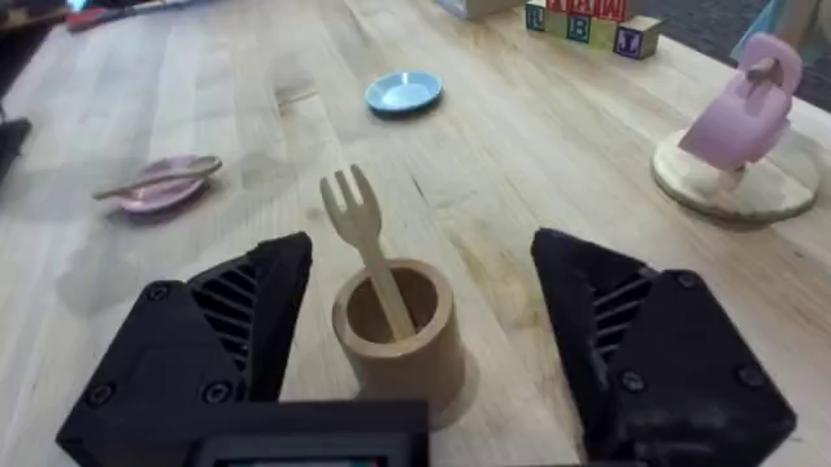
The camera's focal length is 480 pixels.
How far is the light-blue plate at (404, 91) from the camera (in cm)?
47.4
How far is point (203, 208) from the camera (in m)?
0.40
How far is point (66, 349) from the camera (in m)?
0.31
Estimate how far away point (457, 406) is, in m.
0.24
